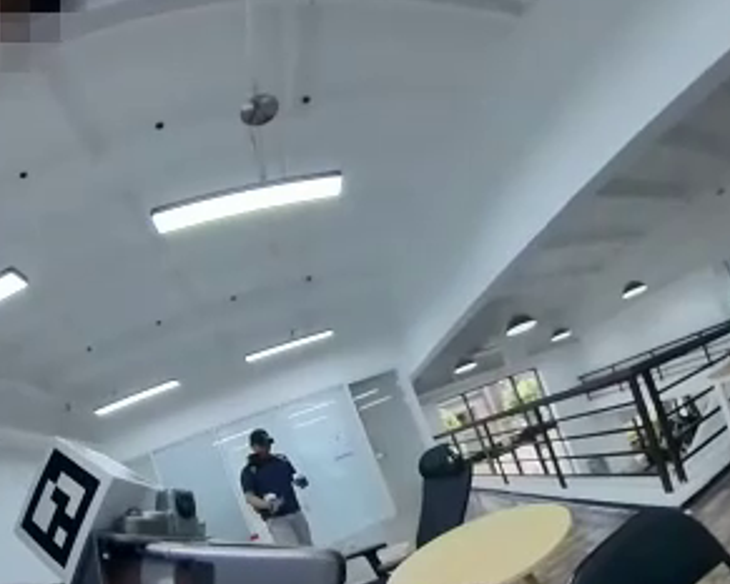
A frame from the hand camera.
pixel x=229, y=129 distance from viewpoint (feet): 9.9
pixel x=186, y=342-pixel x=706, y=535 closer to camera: pixel x=706, y=535
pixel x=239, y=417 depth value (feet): 18.3
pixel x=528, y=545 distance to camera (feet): 2.5
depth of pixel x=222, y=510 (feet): 16.5
